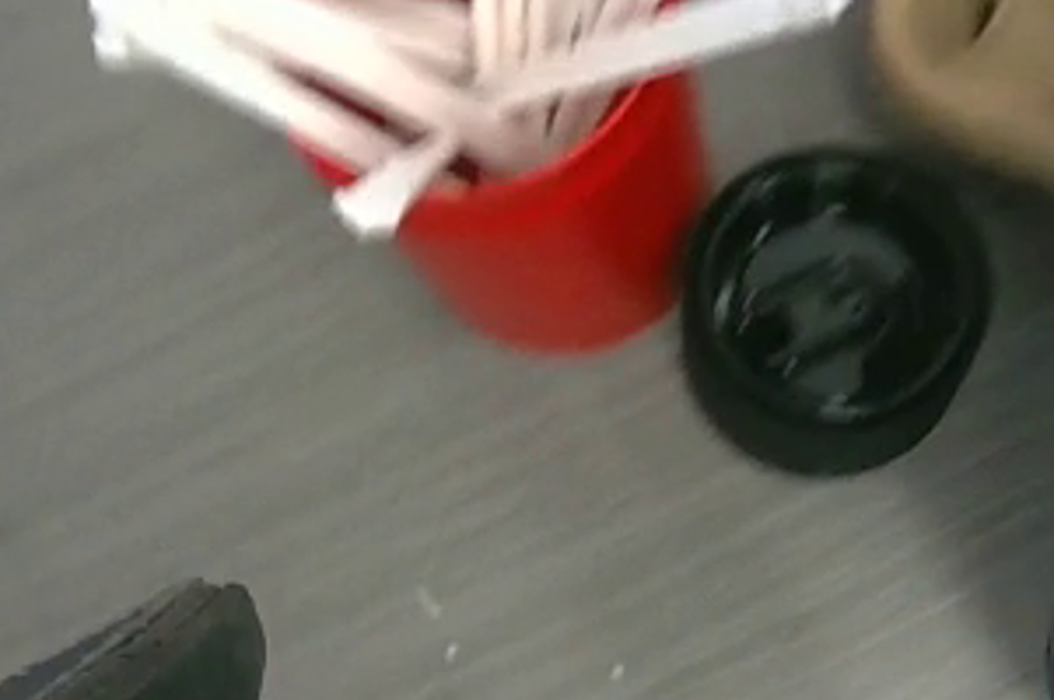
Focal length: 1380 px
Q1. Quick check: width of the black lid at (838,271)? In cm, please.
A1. 8.7 centimetres

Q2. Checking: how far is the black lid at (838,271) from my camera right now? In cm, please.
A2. 40.6 centimetres

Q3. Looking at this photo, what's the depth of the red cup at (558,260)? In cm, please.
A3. 37.2 centimetres

